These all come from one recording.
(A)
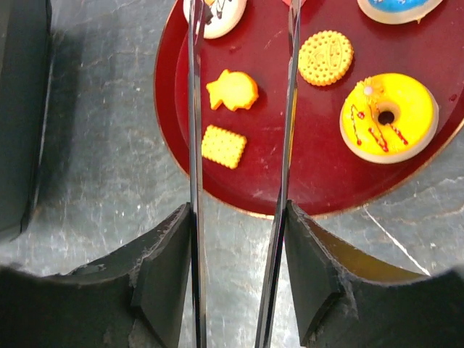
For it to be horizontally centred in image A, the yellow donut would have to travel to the left.
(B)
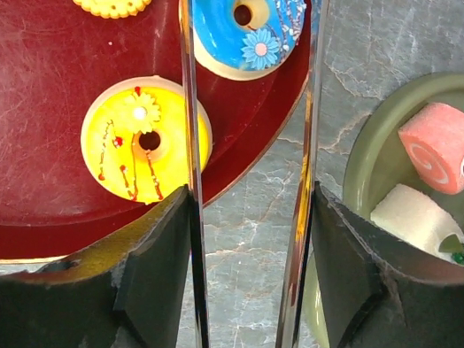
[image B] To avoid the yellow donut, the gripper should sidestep right.
